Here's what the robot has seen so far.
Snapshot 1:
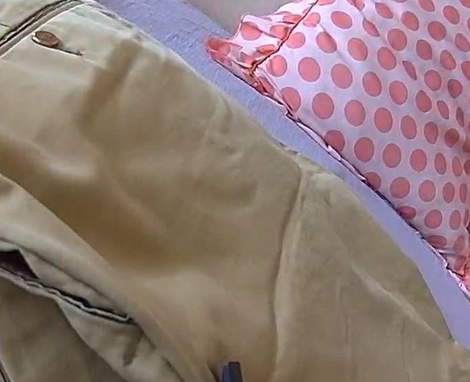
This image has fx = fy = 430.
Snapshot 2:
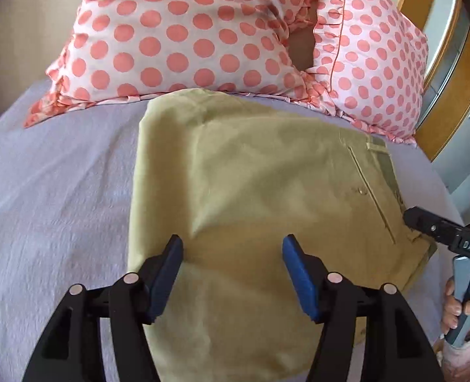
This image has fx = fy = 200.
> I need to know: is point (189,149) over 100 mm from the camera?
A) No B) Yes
B
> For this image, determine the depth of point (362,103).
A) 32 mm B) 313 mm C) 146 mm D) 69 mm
B
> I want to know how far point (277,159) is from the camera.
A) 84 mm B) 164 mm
B
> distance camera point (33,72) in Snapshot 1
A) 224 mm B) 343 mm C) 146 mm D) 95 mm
C
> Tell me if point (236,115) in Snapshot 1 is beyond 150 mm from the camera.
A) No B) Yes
B
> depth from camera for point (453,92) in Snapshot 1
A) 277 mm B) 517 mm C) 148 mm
B
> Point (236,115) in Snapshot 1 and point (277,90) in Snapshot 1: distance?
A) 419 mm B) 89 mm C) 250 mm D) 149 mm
C
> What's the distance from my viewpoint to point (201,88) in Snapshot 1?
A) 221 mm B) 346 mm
A
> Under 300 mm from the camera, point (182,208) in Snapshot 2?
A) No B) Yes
B
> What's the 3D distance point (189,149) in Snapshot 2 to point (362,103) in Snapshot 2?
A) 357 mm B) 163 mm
A
